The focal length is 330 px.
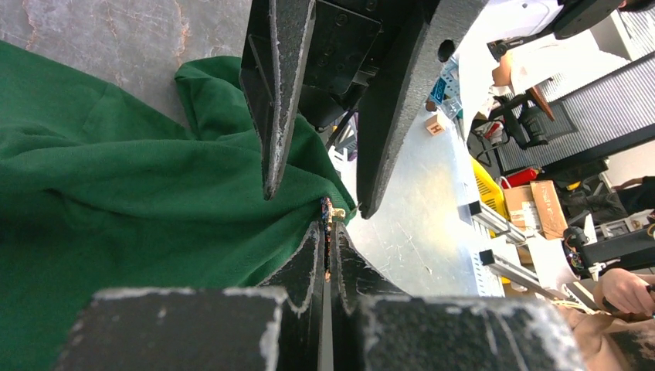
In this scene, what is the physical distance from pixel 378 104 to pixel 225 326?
0.483ft

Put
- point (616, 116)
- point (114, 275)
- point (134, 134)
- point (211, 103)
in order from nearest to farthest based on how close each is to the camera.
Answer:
point (114, 275) → point (134, 134) → point (211, 103) → point (616, 116)

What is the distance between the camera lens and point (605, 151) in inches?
136.91

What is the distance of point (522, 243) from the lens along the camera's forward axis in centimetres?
86.0

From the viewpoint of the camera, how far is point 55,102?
246mm

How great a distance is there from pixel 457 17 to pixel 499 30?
1.007 feet

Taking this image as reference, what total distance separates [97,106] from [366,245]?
32.2cm

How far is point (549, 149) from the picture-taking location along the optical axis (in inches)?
147.17

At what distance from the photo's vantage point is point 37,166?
194 mm

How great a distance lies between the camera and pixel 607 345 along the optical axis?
80.5cm

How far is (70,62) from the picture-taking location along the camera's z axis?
269 millimetres

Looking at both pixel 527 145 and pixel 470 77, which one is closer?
pixel 470 77

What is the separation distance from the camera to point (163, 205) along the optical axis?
0.224 m

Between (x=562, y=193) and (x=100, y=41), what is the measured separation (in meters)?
5.161

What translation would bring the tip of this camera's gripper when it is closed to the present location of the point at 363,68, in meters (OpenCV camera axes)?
(0.019, -0.087, 0.043)

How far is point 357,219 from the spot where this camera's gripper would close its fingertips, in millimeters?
300

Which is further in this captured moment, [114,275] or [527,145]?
[527,145]

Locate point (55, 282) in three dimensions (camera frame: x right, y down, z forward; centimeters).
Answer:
(-17.3, 6.0, 20.6)

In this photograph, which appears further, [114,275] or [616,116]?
[616,116]

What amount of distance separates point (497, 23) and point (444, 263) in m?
0.367

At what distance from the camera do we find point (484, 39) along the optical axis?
402mm

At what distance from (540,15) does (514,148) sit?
4080 millimetres

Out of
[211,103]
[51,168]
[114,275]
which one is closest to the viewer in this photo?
[51,168]

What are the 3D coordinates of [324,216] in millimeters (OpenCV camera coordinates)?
(-4, 13, 142)

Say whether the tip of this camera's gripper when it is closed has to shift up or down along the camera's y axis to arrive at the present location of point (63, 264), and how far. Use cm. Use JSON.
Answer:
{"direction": "down", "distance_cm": 3.1}

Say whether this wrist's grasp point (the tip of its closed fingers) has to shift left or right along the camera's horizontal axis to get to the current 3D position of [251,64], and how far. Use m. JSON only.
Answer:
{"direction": "left", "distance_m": 0.041}

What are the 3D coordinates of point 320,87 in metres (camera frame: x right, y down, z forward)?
(-0.007, -0.058, 0.195)
